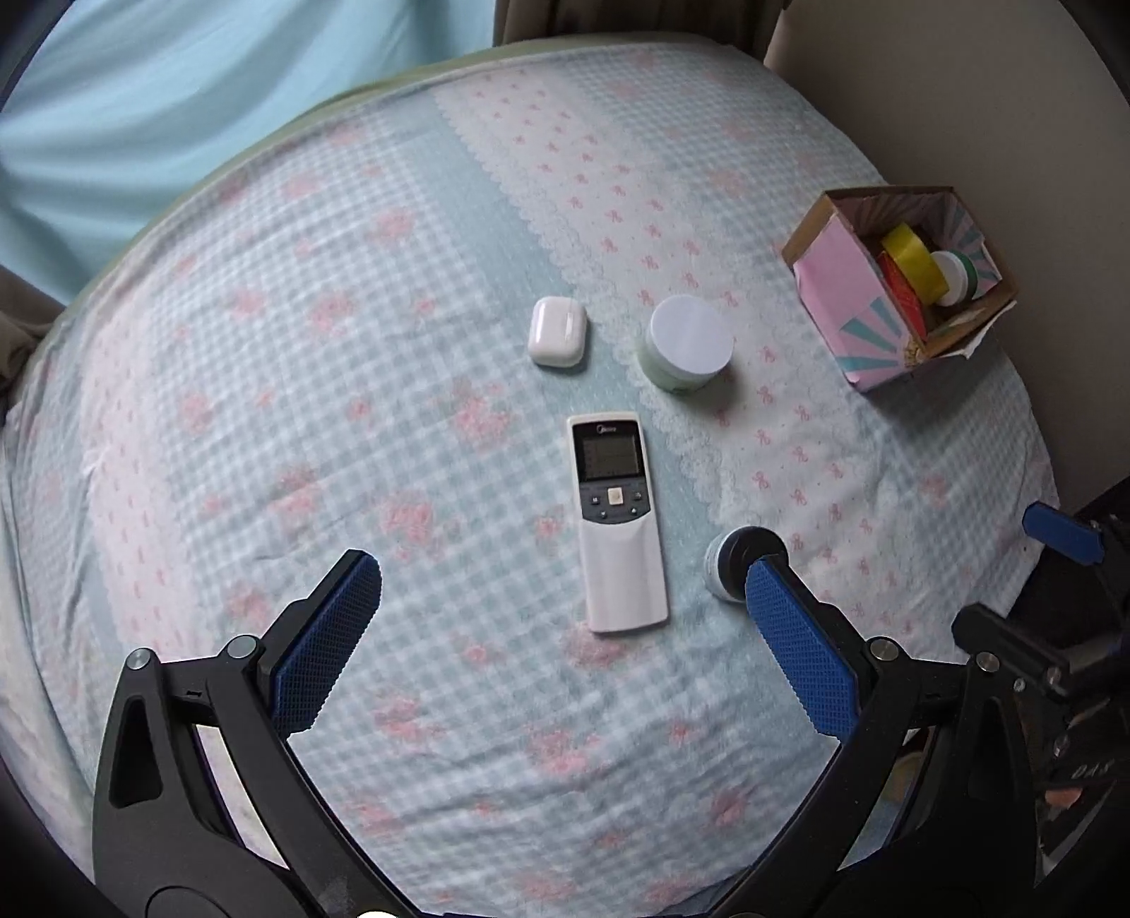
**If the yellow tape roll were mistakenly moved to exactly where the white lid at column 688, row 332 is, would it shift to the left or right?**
left

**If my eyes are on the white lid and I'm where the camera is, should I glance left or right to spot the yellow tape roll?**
right

